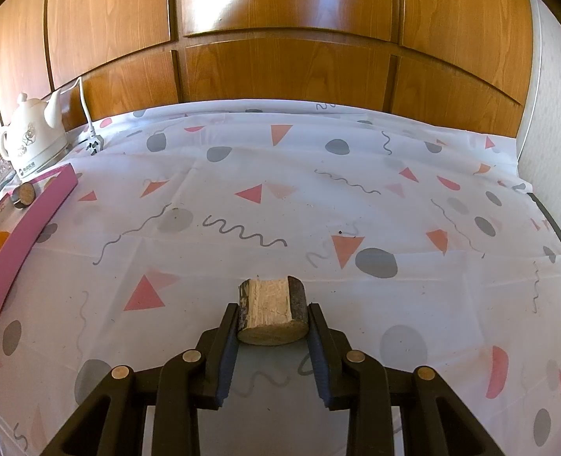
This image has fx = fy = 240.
Estimate the depth separation of the spot at (136, 318) relative to the spot at (192, 390). [mm] A rough figure will do.
Answer: I'd say 55 millimeters.
What's the camera depth reading for the spot at (284, 91)? [mm] A rough figure will do.
Answer: Approximately 382 millimeters.
Which lies at the greater depth: the spot at (280, 142) or the spot at (385, 240)?
Answer: The spot at (280, 142) is farther.
Camera-wise, the spot at (175, 178) or the spot at (279, 252), which is closer?
Answer: The spot at (279, 252), by the look of it.
Compute the norm of the vector from the spot at (279, 252) to the spot at (192, 390). [mm] A rough figure will do.
Answer: It's about 109 millimeters.
What is the Euclidean distance between the spot at (280, 142) and the spot at (385, 240)? [mm] A rough figure will do.
Answer: 173 millimeters
